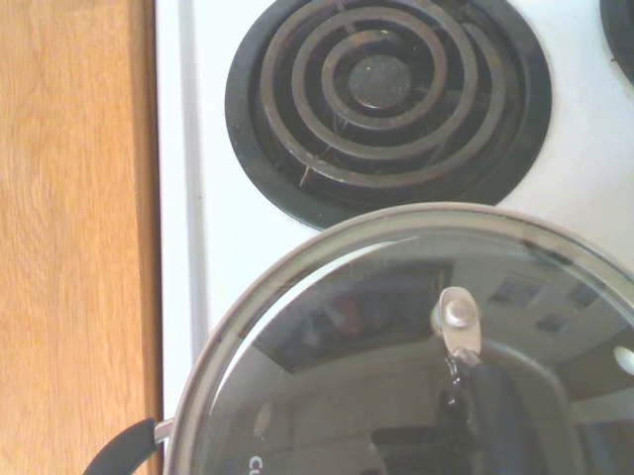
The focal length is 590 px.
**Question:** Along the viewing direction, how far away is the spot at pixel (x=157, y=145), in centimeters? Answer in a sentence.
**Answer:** Seen from the camera, the spot at pixel (x=157, y=145) lies at a depth of 32.8 centimeters.

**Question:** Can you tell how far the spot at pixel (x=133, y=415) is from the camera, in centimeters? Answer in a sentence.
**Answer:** The spot at pixel (x=133, y=415) lies at roughly 28.2 centimeters from the camera.

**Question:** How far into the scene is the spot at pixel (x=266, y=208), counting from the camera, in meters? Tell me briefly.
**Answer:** The spot at pixel (x=266, y=208) sits 0.312 meters from the camera.

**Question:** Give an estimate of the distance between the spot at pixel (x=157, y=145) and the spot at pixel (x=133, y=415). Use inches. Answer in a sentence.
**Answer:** The segment joining the spot at pixel (x=157, y=145) and the spot at pixel (x=133, y=415) has a length of 5.6 inches.

